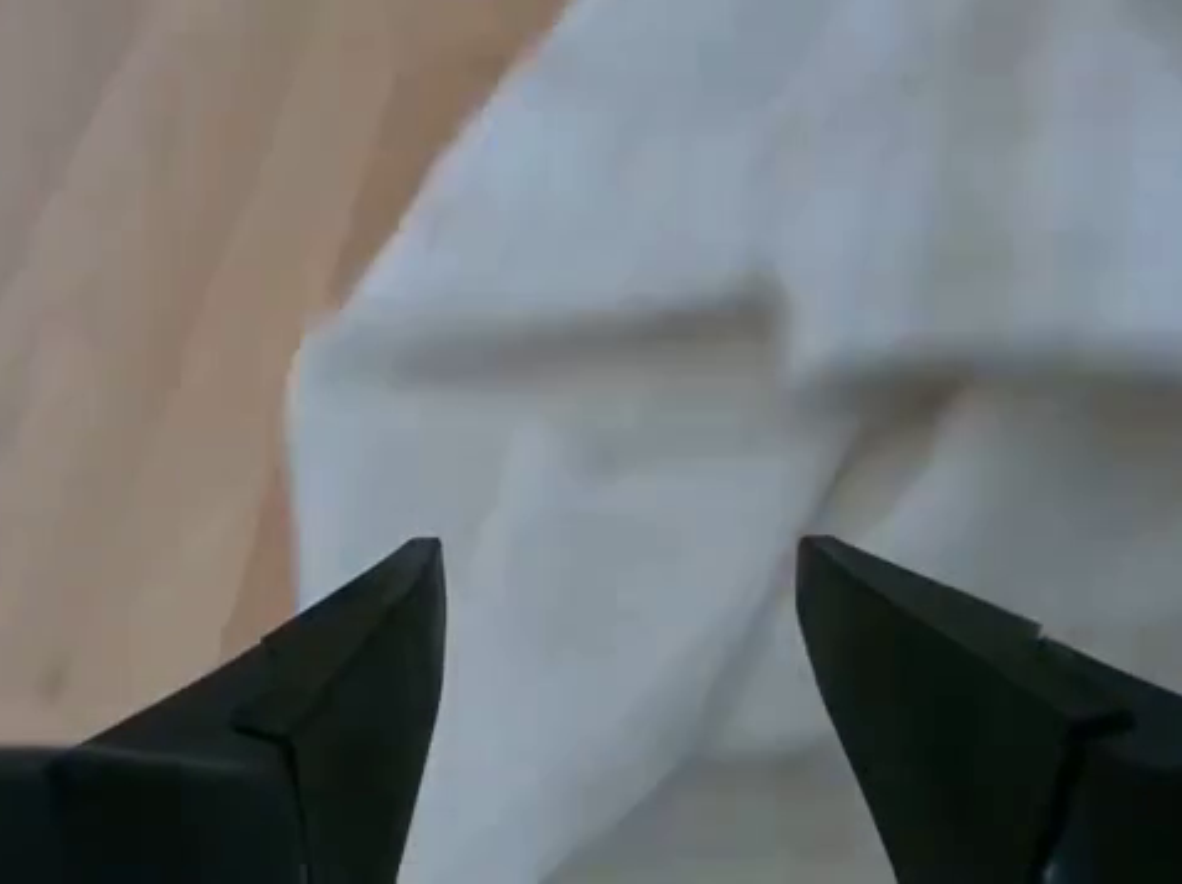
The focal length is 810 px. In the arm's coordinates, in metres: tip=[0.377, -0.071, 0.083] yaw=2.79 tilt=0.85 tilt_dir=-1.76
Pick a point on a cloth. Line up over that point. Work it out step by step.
Cloth: pixel (786, 315)
Spot straight below the gripper: (660, 708)
Error right in the picture ≈ 0.044 m
Error up in the picture ≈ 0.104 m
Picture right, in the arm's axes = (cos(yaw), sin(yaw)) = (cos(2.79), sin(2.79)) = (-0.939, 0.344)
Picture up, in the arm's axes = (-sin(yaw), cos(yaw)) = (-0.344, -0.939)
Move = error right × picture right + error up × picture up = 0.044 × (-0.939, 0.344) + 0.104 × (-0.344, -0.939) = (-0.077, -0.083) m
Target = tip + move = (0.377, -0.071) + (-0.077, -0.083) = (0.300, -0.154) m
Distance to move = √((-0.077)² + (-0.083)²) = 0.113 m
Lined up to begin with (within 0.02 m)? 0.113 ≥ 0.02, so no
